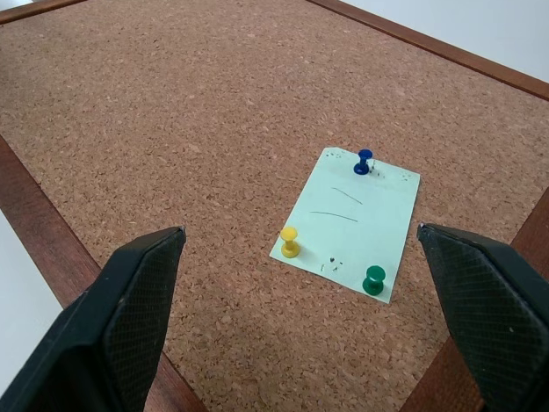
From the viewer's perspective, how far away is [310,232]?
5.91 inches

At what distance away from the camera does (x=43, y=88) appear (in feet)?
0.69

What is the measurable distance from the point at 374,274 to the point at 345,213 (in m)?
0.04

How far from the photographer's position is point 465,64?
0.24 metres

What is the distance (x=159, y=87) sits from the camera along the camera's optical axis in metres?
0.21

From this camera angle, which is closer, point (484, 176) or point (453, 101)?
point (484, 176)

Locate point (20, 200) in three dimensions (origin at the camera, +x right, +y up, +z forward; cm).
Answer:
(-11.6, 0.2, 15.4)

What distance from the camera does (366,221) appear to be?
154 mm

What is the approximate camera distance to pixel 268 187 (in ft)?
0.54

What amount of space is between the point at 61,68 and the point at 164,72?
6.9 centimetres

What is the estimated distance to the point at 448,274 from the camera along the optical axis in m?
0.09

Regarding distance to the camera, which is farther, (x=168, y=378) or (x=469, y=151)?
(x=469, y=151)

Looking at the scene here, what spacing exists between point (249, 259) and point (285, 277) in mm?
16

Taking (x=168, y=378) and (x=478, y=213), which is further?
(x=478, y=213)

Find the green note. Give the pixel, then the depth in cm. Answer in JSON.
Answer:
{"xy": [349, 221], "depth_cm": 15.4}

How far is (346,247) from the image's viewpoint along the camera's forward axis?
0.15 meters

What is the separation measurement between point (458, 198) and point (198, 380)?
0.14 m

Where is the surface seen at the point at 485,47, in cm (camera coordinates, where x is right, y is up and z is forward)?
(16.9, 12.7, 27.7)
